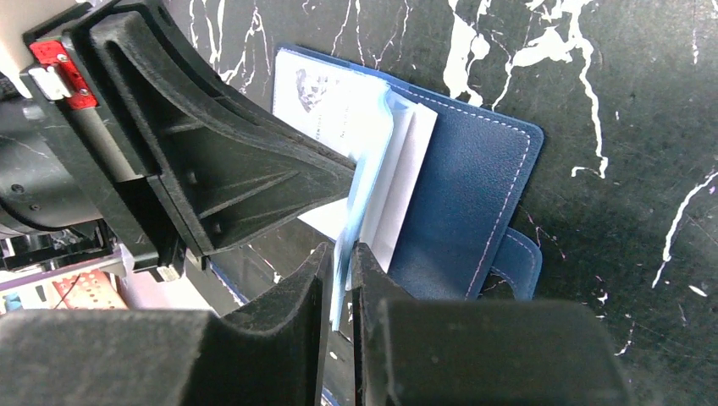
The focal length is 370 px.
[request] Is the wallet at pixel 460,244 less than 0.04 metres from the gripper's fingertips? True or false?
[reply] false
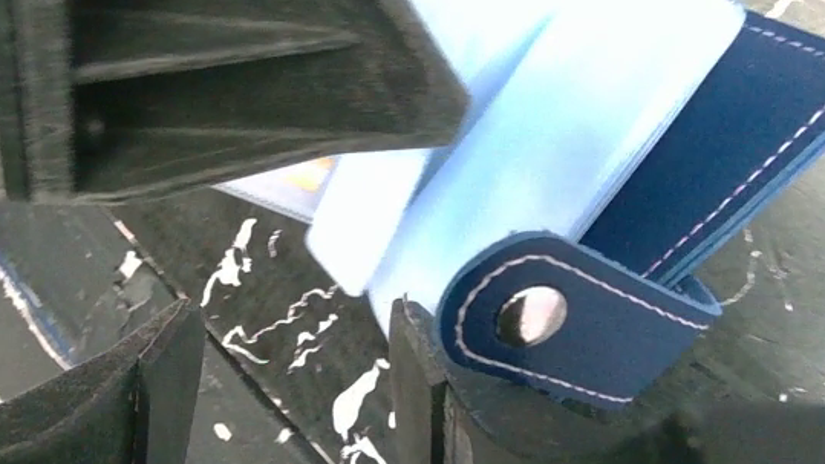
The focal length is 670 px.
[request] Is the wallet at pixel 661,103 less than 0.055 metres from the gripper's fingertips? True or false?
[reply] false
